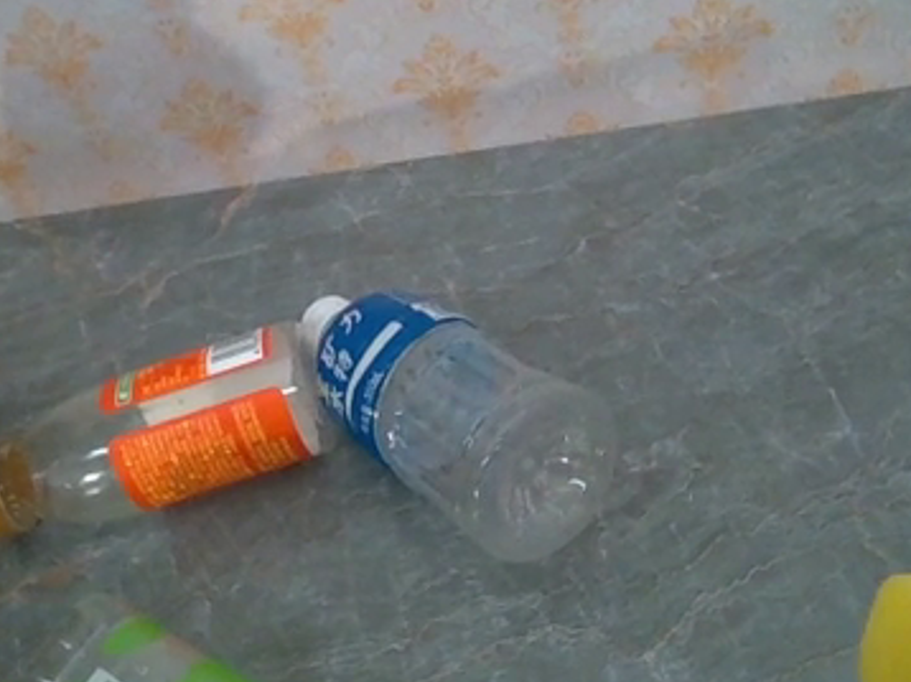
How should the gripper move laterally to back off from the orange-label bottle at pixel (176, 441): to the right or to the left?
A) left B) right
B)

Left or right: which way does the orange-label bottle at pixel (176, 441) travel to reach the blue-label bottle at pixel (461, 423) in this shot?
A) right B) left
A)

